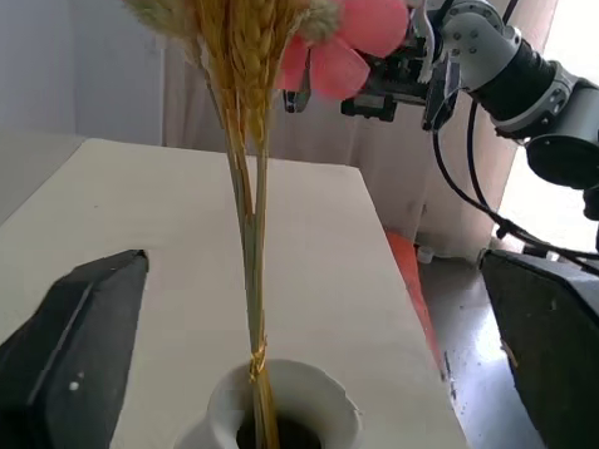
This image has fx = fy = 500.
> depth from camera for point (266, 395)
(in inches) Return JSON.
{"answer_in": 6.5}
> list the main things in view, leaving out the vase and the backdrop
dried wheat stalks, pink flower, table, robot arm with cables, dark gripper fingers
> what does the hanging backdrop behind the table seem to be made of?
fabric
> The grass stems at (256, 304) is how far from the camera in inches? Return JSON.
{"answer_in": 6.2}
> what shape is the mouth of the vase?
round
